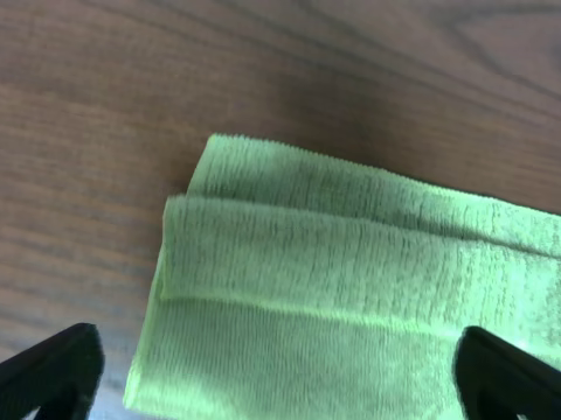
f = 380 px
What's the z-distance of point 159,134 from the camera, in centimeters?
around 19.5 cm
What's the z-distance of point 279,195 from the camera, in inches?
around 7.9 in
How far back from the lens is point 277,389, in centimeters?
around 18.0 cm
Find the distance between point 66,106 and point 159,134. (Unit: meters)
around 0.048 m
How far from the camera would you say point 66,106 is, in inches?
around 7.4 in
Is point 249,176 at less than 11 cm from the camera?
nope
